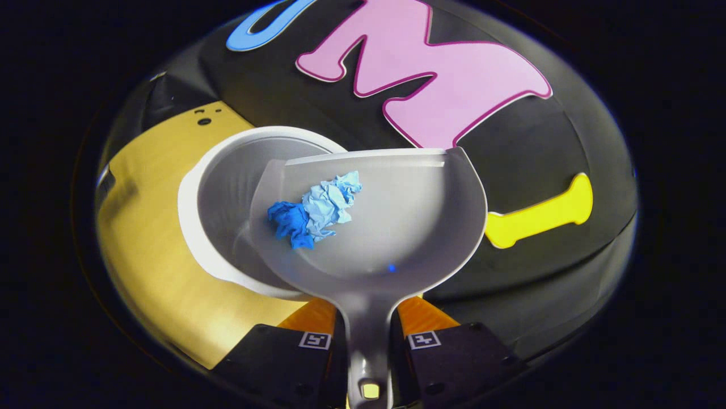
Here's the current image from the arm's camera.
> How far off is the dustpan at (x=391, y=227) from whoever took this picture in metres? Format: JSON
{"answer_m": 0.160}
> Along the viewing direction, how far away is point (x=373, y=216) in metres? Format: JSON
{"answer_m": 0.165}
> Which one is less deep in the scene, point (x=325, y=75) or point (x=392, y=280)? Format: JSON
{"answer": "point (x=392, y=280)"}
